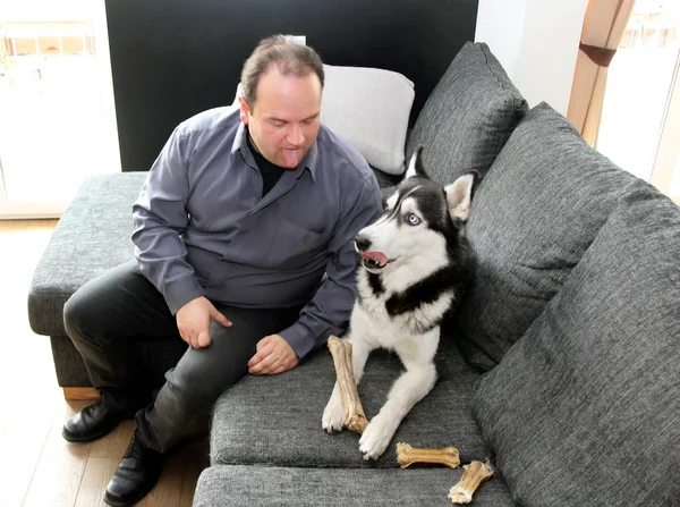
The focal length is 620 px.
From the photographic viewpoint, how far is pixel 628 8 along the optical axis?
106 inches

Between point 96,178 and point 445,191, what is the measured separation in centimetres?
174

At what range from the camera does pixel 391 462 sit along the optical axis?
4.61ft

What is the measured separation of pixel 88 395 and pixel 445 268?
139 cm

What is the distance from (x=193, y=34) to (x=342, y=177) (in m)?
1.64

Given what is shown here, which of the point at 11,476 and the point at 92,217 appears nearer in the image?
the point at 11,476

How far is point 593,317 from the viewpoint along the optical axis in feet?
4.04

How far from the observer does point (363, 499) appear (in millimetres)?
1264

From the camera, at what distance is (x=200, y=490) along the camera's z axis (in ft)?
4.22

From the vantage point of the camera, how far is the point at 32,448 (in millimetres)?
2006

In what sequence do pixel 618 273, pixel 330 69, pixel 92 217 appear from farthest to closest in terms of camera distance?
pixel 330 69, pixel 92 217, pixel 618 273

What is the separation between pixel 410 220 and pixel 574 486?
0.72 meters

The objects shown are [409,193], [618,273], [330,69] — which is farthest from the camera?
[330,69]

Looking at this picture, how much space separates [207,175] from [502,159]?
866 millimetres

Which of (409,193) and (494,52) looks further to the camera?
(494,52)

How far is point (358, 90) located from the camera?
2.70m

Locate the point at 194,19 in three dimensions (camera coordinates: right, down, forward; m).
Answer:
(-0.70, -1.12, 2.98)

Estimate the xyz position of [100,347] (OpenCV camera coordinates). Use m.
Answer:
(-0.71, 0.28, 1.84)

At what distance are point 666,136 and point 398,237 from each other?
260cm

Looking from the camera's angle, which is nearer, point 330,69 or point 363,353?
point 363,353

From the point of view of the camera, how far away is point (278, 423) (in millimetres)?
1469

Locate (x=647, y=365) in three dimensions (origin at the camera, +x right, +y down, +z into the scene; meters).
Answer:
(0.53, 0.19, 1.08)

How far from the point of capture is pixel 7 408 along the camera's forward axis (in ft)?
7.12
